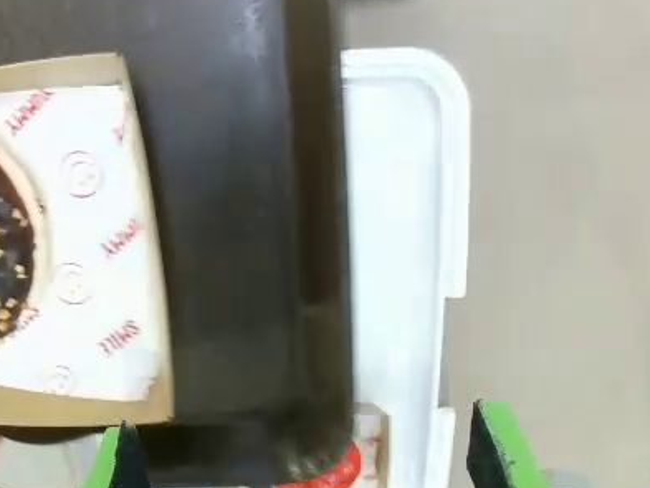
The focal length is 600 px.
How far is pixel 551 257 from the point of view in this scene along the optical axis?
1.526 ft

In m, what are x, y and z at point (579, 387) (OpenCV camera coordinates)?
(0.233, 0.128, 0.502)

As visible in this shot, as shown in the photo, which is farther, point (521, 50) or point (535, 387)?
point (535, 387)

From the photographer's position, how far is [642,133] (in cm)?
43.9

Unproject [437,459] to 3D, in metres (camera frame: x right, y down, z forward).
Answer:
(0.099, 0.183, 0.488)

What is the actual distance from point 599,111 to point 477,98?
0.343 ft

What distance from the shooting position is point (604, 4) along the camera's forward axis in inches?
16.13

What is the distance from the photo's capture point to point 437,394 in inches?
18.55

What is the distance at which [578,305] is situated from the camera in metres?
0.479

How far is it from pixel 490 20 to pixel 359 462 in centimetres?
36.5

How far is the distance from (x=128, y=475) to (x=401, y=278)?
13.89 inches

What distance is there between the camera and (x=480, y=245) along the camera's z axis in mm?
459

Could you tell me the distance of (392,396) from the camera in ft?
1.593

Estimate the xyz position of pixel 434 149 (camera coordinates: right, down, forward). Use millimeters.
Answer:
(79, -68, 426)

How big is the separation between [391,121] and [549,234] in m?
0.159

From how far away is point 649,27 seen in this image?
0.415 meters

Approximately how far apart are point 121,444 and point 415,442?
0.411m

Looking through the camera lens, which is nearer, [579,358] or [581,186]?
[581,186]

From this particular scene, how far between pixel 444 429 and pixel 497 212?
18.2 centimetres

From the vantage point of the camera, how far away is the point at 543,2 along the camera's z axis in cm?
40.8
